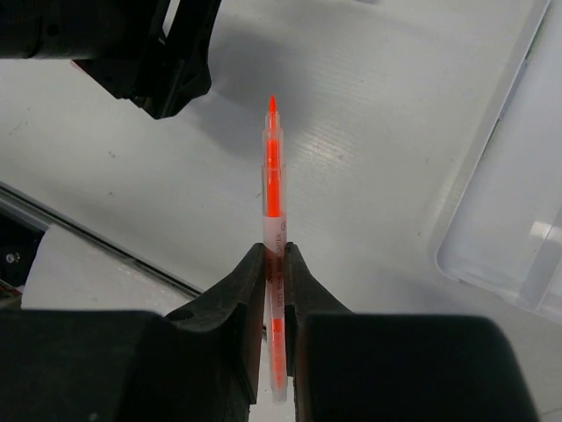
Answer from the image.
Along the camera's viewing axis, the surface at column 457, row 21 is 27.8 centimetres out.
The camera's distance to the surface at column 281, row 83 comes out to 31.2 centimetres.
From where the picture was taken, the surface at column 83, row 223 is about 36.4 centimetres away.
